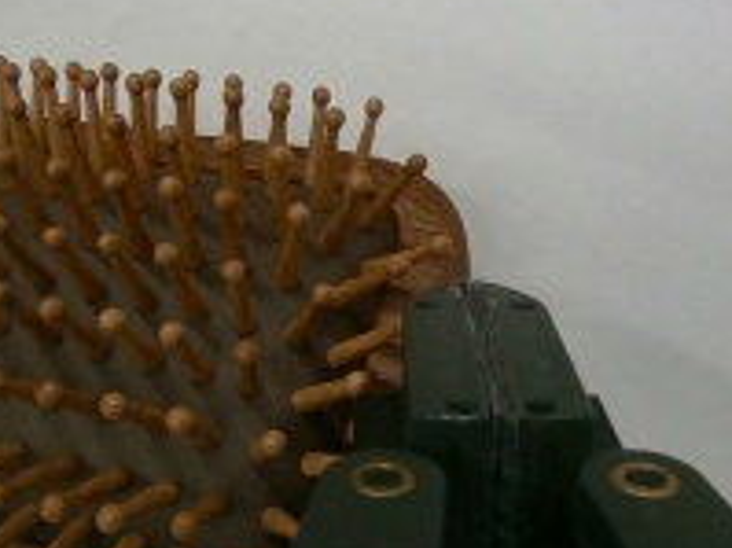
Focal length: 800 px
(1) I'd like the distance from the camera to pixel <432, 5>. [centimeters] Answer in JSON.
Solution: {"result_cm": 17.9}
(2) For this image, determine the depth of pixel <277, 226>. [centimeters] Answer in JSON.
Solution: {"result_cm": 12.1}
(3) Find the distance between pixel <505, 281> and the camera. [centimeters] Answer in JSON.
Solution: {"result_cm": 13.7}
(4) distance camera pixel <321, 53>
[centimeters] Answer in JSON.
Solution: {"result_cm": 17.5}
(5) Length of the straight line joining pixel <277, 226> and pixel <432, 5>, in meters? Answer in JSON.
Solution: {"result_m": 0.083}
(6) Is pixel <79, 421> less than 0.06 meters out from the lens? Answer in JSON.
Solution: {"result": false}
